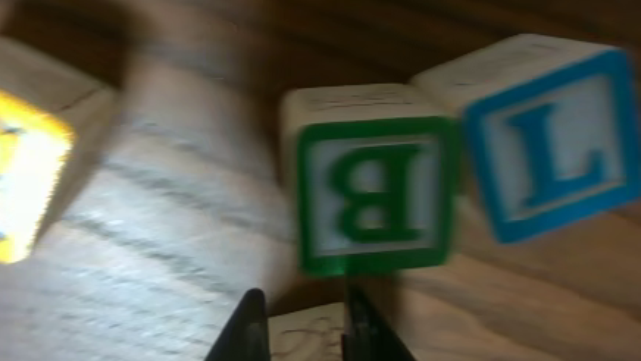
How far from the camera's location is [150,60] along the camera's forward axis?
102 mm

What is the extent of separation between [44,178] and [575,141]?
0.308 ft

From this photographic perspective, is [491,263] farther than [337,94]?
Yes

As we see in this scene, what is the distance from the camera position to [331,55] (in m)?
0.107

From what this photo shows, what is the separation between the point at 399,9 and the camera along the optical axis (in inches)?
4.12

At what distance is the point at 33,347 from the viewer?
12.6cm

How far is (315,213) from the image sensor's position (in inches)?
3.43

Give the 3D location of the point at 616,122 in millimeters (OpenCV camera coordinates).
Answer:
(53, -10, 87)

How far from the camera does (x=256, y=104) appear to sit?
0.109 m

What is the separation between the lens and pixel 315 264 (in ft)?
0.298

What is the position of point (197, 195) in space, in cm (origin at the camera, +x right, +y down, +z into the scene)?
(-3.0, 0.4, 11.5)

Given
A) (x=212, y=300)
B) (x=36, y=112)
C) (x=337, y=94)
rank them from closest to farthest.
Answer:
(x=36, y=112) → (x=337, y=94) → (x=212, y=300)

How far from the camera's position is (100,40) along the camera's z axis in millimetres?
100

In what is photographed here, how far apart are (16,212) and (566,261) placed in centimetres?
13.2

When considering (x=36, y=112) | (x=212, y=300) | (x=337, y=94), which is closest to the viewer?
(x=36, y=112)

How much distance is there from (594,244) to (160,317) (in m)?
0.118

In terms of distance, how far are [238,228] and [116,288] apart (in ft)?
0.119

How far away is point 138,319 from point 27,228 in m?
0.053

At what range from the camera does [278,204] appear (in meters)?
0.119

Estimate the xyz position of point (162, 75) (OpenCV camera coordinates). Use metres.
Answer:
(-0.035, -0.024, 0.104)

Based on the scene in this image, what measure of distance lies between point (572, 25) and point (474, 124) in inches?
1.89

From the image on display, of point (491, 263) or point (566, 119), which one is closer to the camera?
point (566, 119)

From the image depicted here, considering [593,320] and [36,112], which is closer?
[36,112]
